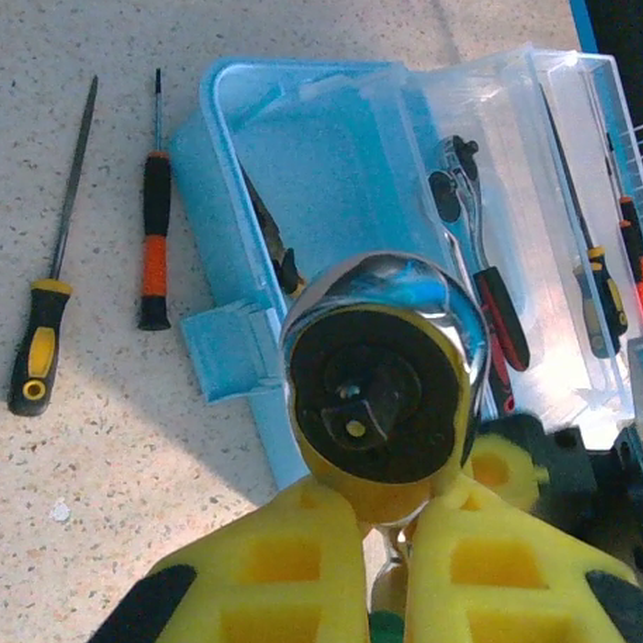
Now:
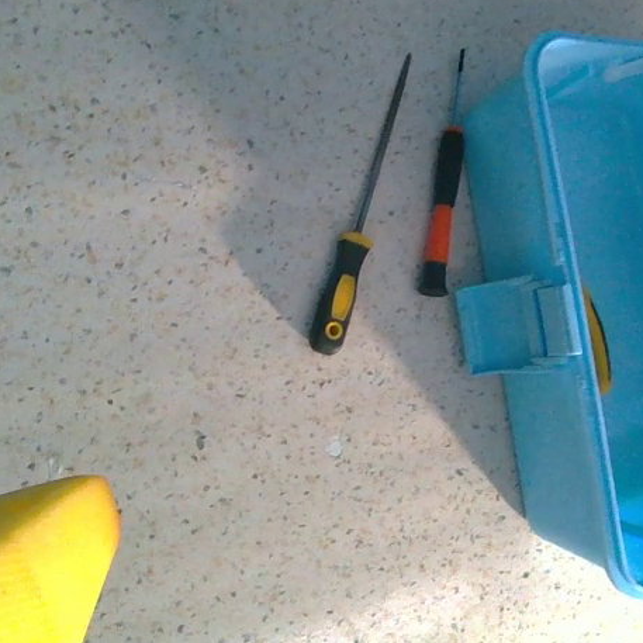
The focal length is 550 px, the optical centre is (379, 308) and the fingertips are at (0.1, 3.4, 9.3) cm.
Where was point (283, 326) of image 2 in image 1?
out of view
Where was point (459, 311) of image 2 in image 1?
[186, 342]
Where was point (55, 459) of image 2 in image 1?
out of view
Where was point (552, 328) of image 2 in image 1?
[266, 350]
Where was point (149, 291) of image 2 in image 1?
out of view
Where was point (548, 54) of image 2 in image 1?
[229, 78]
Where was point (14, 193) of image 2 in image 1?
out of view
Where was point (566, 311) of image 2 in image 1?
[273, 334]
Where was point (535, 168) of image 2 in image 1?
[226, 194]
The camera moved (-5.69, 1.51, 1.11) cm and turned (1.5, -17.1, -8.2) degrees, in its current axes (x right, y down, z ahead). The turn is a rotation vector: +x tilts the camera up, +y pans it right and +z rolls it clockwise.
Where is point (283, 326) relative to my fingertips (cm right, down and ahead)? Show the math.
Same point in image 1: out of view, so can't triangulate
Depth ≈ 26.2 cm
Right of the camera = (x - centre x) * depth / focal length = (283 - 379) * 26.2 / 550 = -4.6 cm
Down from the camera = (y - centre y) * depth / focal length = (326 - 308) * 26.2 / 550 = 0.9 cm
Offset = (right, down, depth) - fingertips = (-4.6, 0.9, 26.2) - (0.1, 3.4, 9.3) = (-4.7, -2.5, 16.9) cm
Between the fingers? no
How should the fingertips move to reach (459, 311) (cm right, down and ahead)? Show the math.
Same point in image 1: (186, 342)
Lens distortion: small
With the camera's turn undone = (186, 342) rotated by (-1.5, 17.1, 8.2) degrees = (353, 339)
Shift in x = 353 - 459 = -106 px
Pixels from centre = 353 - 379 = -26 px
Depth = (focal length * move right - pixels from centre * move ahead) / shift = (550 * (-5.69) - (-26) * 1.11) / (-106) = (-3129.5 - (-28.86)) / (-106) = -3100.64 / (-106) = 29.3 cm
Right of the camera = (x - centre x) * depth / focal length = (459 - 379) * 29.3 / 550 = 4.3 cm
Down from the camera = (y - centre y) * depth / focal length = (311 - 308) * 29.3 / 550 = 0.2 cm
Offset = (right, down, depth) - fingertips = (4.3, 0.2, 29.3) - (0.1, 3.4, 9.3) = (4.2, -3.2, 20.0) cm
Between the fingers? no
